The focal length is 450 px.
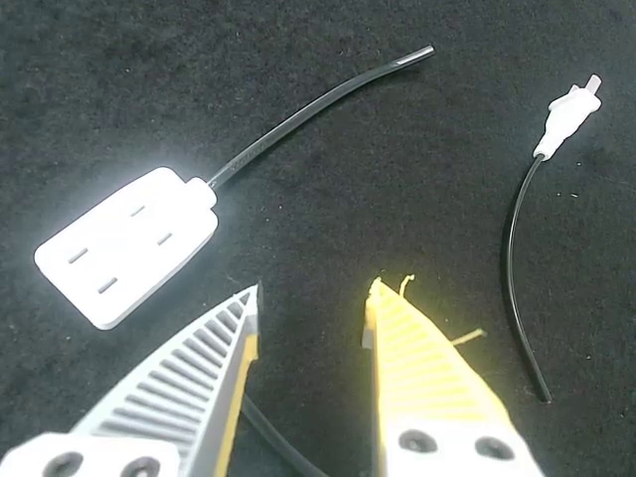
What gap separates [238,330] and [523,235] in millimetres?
168

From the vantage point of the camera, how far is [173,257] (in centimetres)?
13.4

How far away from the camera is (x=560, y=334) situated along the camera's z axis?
212mm

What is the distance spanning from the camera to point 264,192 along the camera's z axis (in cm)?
17.0

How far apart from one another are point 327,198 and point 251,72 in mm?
57

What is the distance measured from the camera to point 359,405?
17.0 cm

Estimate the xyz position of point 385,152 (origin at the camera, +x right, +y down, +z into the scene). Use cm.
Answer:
(3.4, -3.5, 19.7)

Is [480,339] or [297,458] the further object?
[480,339]

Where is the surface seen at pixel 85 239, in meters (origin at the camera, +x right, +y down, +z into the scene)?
(-0.062, 0.002, 0.127)

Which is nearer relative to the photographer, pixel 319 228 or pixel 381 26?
pixel 319 228

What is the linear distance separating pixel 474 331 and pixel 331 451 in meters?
0.080

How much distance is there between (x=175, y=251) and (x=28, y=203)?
0.160 ft

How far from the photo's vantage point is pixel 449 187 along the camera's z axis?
0.680 ft

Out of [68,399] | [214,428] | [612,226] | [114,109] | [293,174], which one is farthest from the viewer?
[612,226]

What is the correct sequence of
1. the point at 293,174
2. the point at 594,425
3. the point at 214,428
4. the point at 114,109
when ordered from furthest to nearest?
the point at 594,425 → the point at 293,174 → the point at 114,109 → the point at 214,428

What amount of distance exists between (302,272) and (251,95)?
71 mm

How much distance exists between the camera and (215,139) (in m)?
0.164

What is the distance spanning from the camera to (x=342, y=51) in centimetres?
19.5

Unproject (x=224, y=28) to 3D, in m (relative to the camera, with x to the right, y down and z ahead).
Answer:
(-0.032, -0.079, 0.175)

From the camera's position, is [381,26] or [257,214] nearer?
[257,214]

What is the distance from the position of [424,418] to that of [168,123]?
0.127 meters

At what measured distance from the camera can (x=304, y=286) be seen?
17.0 cm

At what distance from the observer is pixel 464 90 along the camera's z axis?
22.2 cm
